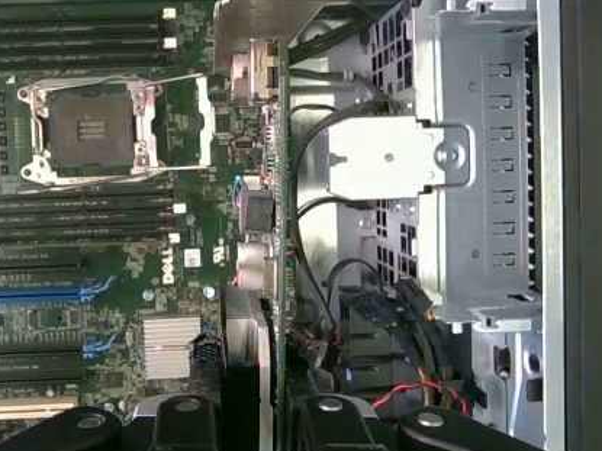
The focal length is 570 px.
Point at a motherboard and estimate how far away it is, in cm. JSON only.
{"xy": [79, 171], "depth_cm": 40.7}
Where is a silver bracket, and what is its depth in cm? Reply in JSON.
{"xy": [386, 157], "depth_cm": 33.7}
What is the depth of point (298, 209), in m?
0.419
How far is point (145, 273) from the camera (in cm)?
41.3
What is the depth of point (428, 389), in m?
0.331
